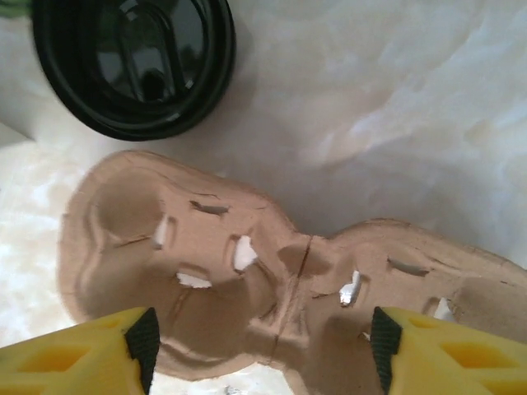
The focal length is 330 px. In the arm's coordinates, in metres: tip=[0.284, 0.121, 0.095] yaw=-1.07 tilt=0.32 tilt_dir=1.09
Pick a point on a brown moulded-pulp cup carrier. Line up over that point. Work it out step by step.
Brown moulded-pulp cup carrier: at (272, 272)
Going straight down, the gripper lands at: (285, 259)
Offset right in the picture ≈ -0.009 m
Offset up in the picture ≈ -0.014 m
Picture right, in the arm's axes = (cos(yaw), sin(yaw)) = (cos(-1.07), sin(-1.07)) = (0.480, -0.877)
Picture up, in the arm's axes = (-sin(yaw), cos(yaw)) = (0.877, 0.480)
Move = offset right × picture right + offset up × picture up = -0.009 × (0.480, -0.877) + (-0.014) × (0.877, 0.480) = (-0.017, 0.001) m
Target = tip + move = (0.284, 0.121) + (-0.017, 0.001) = (0.267, 0.122) m
Length of the move = √((-0.017)² + 0.001²) = 0.017 m
Already lined up (within 0.02 m)? 0.017 < 0.02, so yes
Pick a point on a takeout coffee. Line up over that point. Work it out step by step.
Takeout coffee: at (136, 62)
Going straight down, the gripper lands at: (285, 259)
Offset right in the picture ≈ -0.075 m
Offset up in the picture ≈ 0.089 m
Picture right, in the arm's axes = (cos(yaw), sin(yaw)) = (cos(-1.07), sin(-1.07)) = (0.480, -0.877)
Picture up, in the arm's axes = (-sin(yaw), cos(yaw)) = (0.877, 0.480)
Move = offset right × picture right + offset up × picture up = -0.075 × (0.480, -0.877) + 0.089 × (0.877, 0.480) = (0.042, 0.108) m
Target = tip + move = (0.284, 0.121) + (0.042, 0.108) = (0.326, 0.229) m
Length of the move = √(0.042² + 0.108²) = 0.116 m
Already lined up (within 0.02 m)? 0.116 ≥ 0.02, so no
